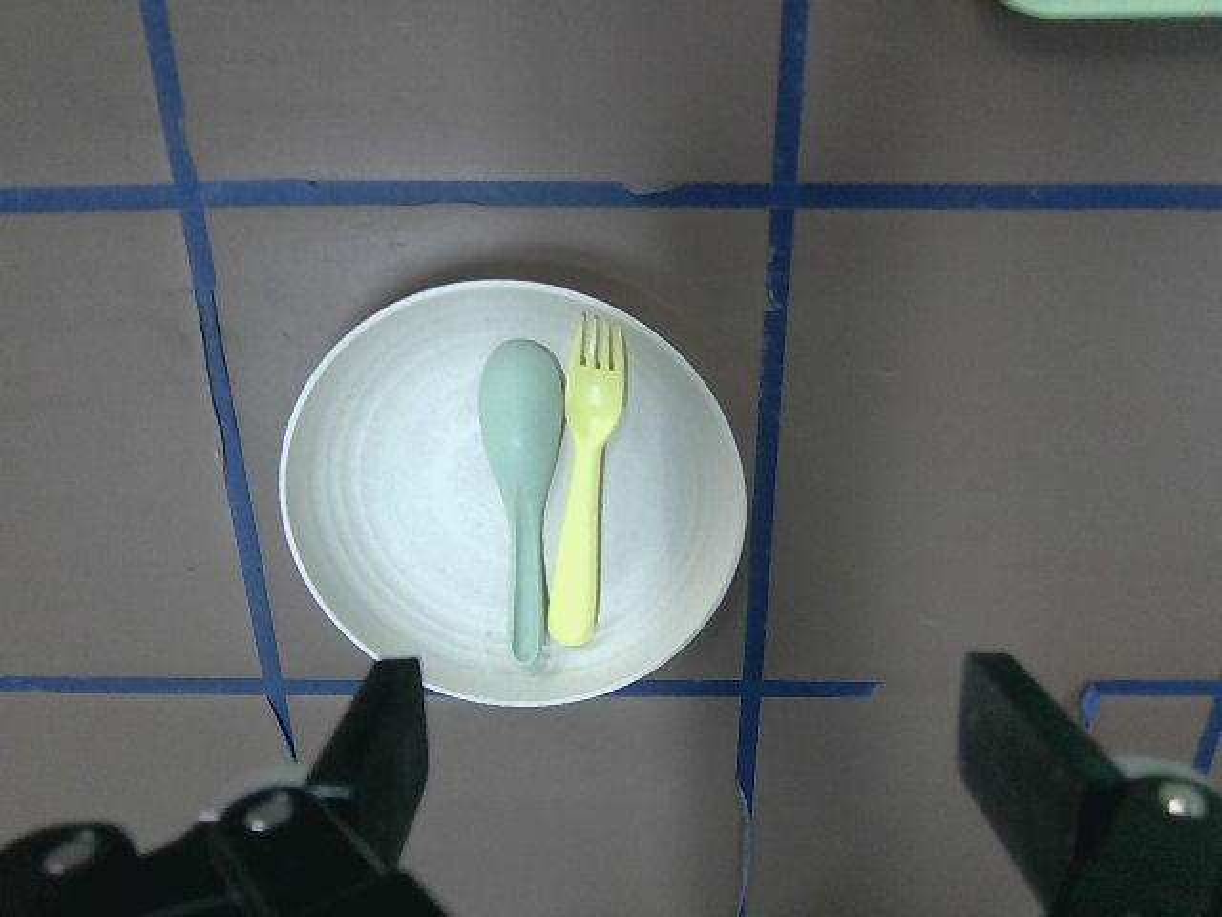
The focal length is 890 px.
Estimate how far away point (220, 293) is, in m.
0.37
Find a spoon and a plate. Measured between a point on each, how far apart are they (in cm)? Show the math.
Spoon: pixel (520, 383), depth ~ 37.6 cm
Plate: pixel (396, 530), depth ~ 41.1 cm
Offset across the image ~ 8.9 cm
Depth offset = 41.1 - 37.6 = 3.5 cm
Distance = sqrt(offset across the image**2 + depth offset**2) = sqrt(8.9**2 + 3.5**2) = 9.6 cm
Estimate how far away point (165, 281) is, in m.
0.37
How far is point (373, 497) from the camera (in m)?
0.40
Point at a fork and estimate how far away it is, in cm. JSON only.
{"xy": [600, 362], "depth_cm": 37.1}
